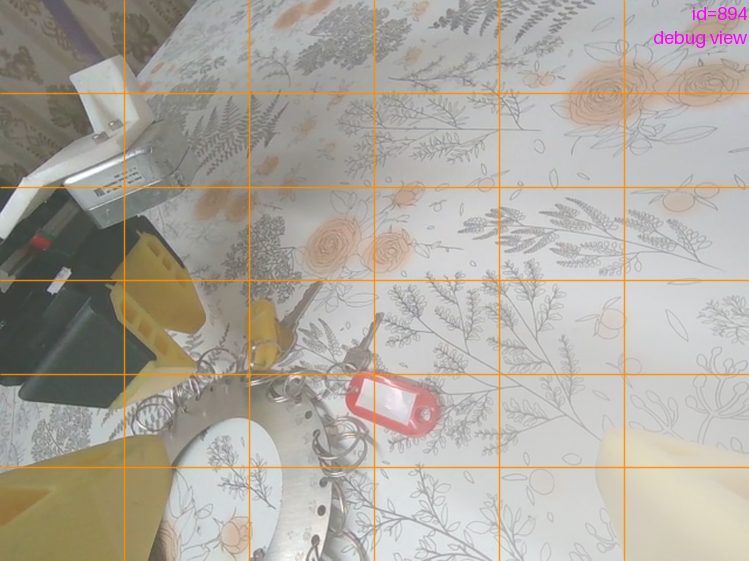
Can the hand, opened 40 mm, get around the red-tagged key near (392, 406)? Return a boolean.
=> True
